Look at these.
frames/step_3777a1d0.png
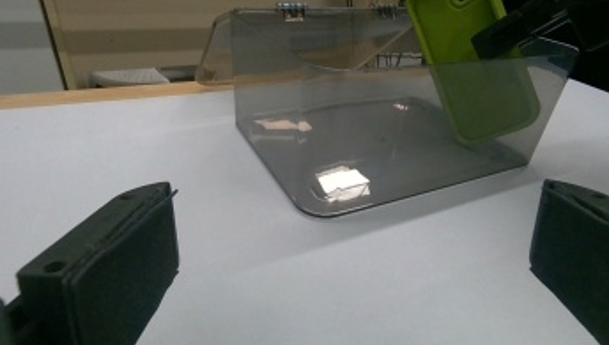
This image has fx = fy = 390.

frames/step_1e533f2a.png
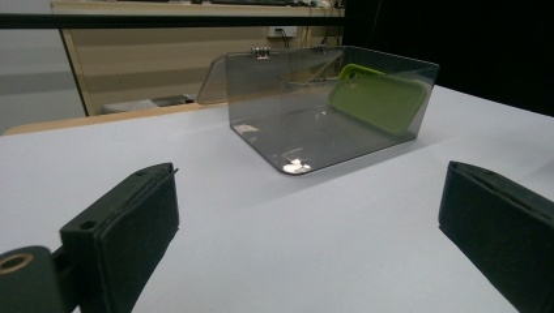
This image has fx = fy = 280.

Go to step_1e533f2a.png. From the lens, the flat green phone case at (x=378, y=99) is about 31 cm away.
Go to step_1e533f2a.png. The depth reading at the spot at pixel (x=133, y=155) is 32 cm.
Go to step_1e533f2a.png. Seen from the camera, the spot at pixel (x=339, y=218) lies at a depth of 24 cm.
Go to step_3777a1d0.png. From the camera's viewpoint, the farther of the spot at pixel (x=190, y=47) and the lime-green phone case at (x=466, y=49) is the spot at pixel (x=190, y=47).
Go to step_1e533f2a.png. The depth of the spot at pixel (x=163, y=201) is 8 cm.
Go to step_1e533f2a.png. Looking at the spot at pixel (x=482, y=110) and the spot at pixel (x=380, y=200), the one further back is the spot at pixel (x=482, y=110).
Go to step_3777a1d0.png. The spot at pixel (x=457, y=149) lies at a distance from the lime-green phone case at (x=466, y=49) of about 11 cm.
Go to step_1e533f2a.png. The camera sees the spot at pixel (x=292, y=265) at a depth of 20 cm.
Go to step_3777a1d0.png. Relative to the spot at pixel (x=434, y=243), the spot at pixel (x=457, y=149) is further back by 4 cm.
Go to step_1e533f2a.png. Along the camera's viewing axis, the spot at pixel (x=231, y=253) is 21 cm out.
